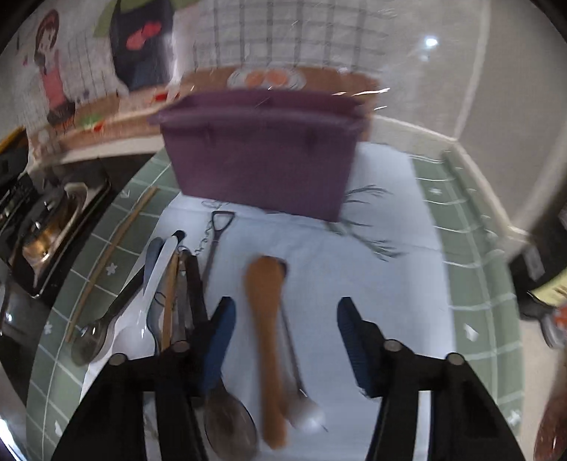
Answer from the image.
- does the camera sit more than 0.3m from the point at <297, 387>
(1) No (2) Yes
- 1
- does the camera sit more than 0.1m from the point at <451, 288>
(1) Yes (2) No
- 1
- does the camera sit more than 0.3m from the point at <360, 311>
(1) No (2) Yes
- 1
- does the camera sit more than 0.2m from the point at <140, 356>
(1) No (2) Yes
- 1
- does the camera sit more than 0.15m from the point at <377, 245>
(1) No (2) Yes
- 2
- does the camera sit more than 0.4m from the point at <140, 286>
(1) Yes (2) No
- 2
